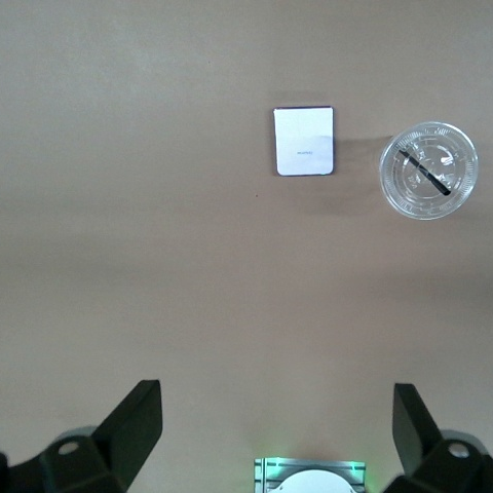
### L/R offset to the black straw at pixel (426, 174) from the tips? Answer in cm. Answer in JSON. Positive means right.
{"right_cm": 13.3}

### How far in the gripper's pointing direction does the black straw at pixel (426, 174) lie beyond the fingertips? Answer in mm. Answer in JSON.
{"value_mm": 248}

